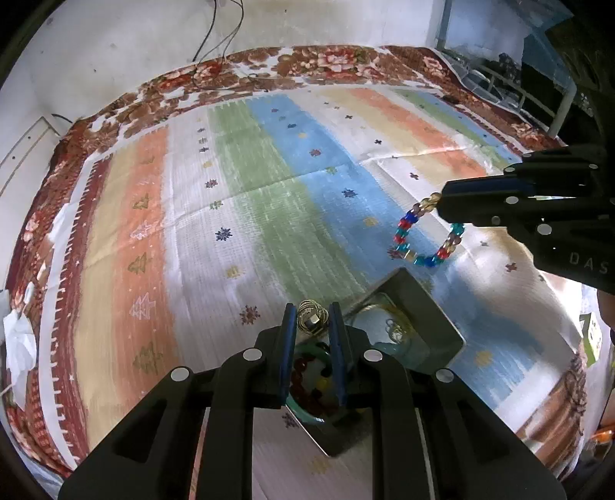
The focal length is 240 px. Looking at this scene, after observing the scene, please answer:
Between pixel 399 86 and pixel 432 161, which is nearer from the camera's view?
pixel 432 161

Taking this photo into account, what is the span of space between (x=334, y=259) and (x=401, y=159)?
0.267 meters

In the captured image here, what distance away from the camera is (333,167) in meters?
0.377

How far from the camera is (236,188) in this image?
1.142 ft

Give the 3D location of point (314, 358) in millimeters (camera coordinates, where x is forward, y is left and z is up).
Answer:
(214, -3, -101)

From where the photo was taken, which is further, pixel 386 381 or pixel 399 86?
pixel 399 86

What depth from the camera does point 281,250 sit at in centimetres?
28.9

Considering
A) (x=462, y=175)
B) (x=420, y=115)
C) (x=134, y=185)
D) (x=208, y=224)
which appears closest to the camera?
(x=208, y=224)

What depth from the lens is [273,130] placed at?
447mm

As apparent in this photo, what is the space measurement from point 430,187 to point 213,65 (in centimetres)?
95.8

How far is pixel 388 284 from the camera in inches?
7.97

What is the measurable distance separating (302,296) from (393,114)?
0.554 m

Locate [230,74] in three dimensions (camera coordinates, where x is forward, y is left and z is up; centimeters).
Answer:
(67.2, 31.4, 69.1)

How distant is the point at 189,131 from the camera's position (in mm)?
460

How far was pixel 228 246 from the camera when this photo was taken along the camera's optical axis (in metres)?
0.288

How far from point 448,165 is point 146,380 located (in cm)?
61.5

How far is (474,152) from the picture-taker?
1.513ft
